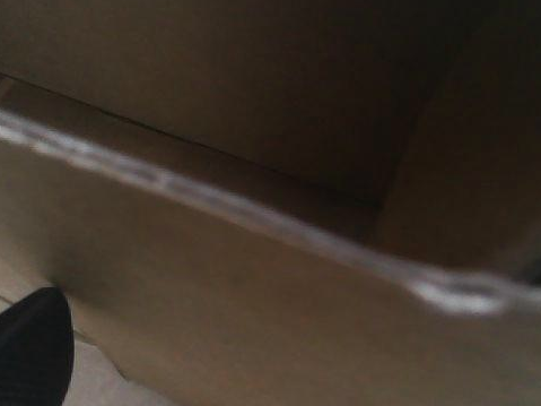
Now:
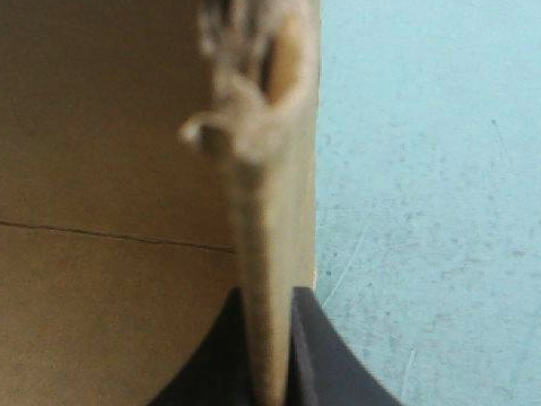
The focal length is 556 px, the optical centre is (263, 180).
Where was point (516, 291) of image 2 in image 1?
out of view
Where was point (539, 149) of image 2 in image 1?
out of view
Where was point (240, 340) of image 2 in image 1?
on the gripper
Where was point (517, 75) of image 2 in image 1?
out of view
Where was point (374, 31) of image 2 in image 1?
out of view
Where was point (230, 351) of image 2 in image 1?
on the gripper
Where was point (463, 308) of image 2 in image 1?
out of view
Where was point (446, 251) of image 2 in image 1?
out of view
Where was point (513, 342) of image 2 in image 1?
out of view
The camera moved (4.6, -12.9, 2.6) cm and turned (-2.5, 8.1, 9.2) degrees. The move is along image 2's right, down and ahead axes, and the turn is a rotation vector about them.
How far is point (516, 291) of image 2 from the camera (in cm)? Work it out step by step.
In image 1: out of view, so can't triangulate
Depth ≈ 25.3 cm
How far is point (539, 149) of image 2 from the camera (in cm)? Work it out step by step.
In image 1: out of view, so can't triangulate
Depth ≈ 28.4 cm
